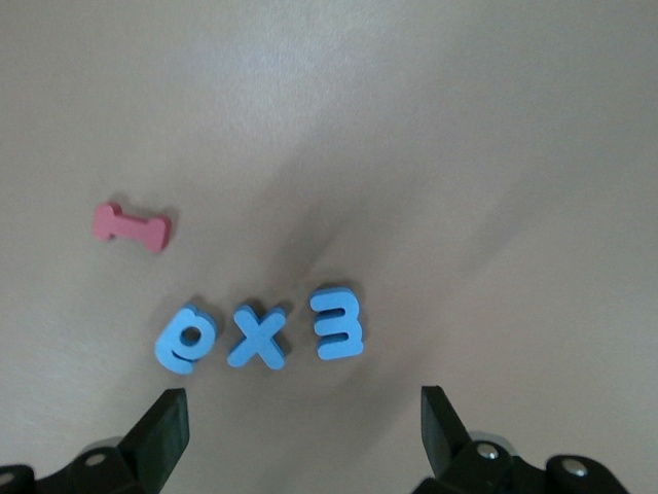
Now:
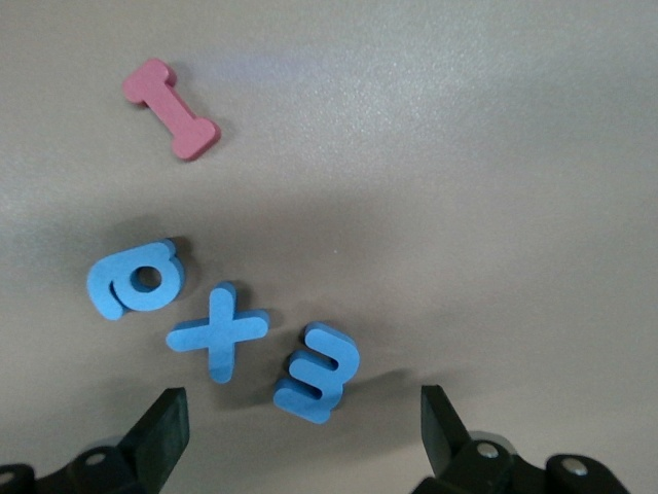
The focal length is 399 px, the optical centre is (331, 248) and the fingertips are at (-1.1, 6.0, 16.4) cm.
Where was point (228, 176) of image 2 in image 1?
[194, 240]
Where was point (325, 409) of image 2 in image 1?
[357, 342]
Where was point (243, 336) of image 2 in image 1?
[272, 331]
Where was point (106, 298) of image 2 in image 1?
[176, 363]
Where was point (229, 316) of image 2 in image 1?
[255, 324]
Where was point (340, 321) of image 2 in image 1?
[327, 281]
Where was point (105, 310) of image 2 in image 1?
[181, 370]
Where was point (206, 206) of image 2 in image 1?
[193, 268]
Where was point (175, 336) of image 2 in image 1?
[232, 358]
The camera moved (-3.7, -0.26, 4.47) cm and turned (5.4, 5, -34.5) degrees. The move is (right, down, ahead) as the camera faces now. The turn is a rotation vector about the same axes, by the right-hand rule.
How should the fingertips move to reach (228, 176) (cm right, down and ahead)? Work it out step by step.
Match in image 1: (194, 240)
Lens distortion: small
Without the rotation = (194, 240) rotated by (-5.4, -5, 34.5) degrees = (176, 187)
Disparity in x = 176 − 228 = -52 px
Pixels from centre = 176 − 331 = -155 px
Depth = (focal length × move right − pixels from centre × move ahead) / disparity = (399 × (-3.7) − (-155) × 4.47) / (-52) = (-1476.3 − (-692.85)) / (-52) = -783.45 / (-52) = 15.1 cm
Right of the camera = (x − centre x) × depth / focal length = (228 − 331) × 15.1 / 399 = -3.9 cm
Down from the camera = (y − centre y) × depth / focal length = (176 − 248) × 15.1 / 399 = -2.7 cm
Offset = (right, down, depth) − fingertips = (-3.9, -2.7, 15.1) − (-1.1, 6.0, 16.4) = (-2.8, -8.7, -1.3) cm
Between the fingers? no
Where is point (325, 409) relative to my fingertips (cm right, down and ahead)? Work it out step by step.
Match in image 1: (357, 342)
Lens distortion: small
Without the rotation = (357, 342) rotated by (-5.4, -5, 34.5) degrees = (254, 369)
Disparity in x = 254 − 325 = -71 px
Pixels from centre = 254 − 331 = -77 px
Depth = (focal length × move right − pixels from centre × move ahead) / disparity = (399 × (-3.7) − (-77) × 4.47) / (-71) = (-1476.3 − (-344.19)) / (-71) = -1132.11 / (-71) = 15.9 cm
Right of the camera = (x − centre x) × depth / focal length = (325 − 331) × 15.9 / 399 = -0.2 cm
Down from the camera = (y − centre y) × depth / focal length = (409 − 248) × 15.9 / 399 = 6.4 cm
Offset = (right, down, depth) − fingertips = (-0.2, 6.4, 15.9) − (-1.1, 6.0, 16.4) = (0.9, 0.4, -0.5) cm
Between the fingers? yes
